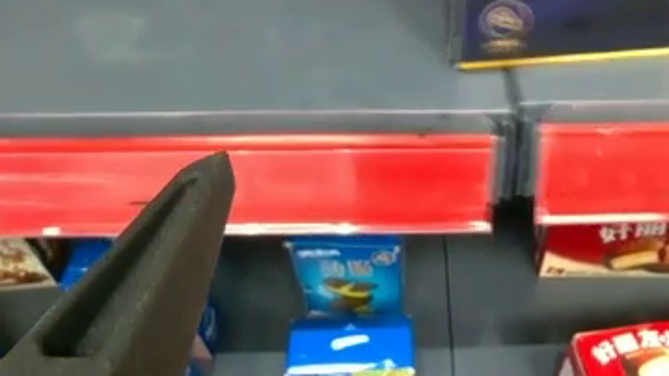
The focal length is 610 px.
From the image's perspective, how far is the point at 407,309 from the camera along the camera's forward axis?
62.3 cm

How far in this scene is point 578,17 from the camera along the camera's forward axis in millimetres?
213

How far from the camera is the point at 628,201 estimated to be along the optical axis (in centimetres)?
21.6

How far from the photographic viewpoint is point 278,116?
0.225m

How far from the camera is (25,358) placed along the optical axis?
81mm

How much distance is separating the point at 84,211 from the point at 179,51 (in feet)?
0.240

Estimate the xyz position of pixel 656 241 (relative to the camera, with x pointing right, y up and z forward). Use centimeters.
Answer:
(31.6, -5.2, 55.6)

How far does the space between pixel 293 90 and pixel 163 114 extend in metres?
0.047

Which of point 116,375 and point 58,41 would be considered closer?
point 116,375

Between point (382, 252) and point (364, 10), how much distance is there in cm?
29.3

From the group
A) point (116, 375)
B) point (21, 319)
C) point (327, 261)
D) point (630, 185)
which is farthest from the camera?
point (21, 319)

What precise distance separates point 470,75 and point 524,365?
16.55 inches

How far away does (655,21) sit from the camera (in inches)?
8.35

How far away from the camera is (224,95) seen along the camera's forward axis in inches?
9.32

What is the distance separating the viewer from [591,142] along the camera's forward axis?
0.207 m

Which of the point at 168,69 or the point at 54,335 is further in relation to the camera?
the point at 168,69

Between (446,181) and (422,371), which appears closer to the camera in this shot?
(446,181)

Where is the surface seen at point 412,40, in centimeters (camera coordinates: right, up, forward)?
(3.3, 6.1, 24.9)

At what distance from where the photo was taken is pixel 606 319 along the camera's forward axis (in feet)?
1.914

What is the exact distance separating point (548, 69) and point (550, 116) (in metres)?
0.026

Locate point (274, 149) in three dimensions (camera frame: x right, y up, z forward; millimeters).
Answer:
(-20, 14, 223)

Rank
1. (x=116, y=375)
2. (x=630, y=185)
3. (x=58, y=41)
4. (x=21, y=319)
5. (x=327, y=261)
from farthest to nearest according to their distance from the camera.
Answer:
(x=21, y=319)
(x=327, y=261)
(x=58, y=41)
(x=630, y=185)
(x=116, y=375)

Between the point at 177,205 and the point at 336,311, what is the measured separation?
1.672ft
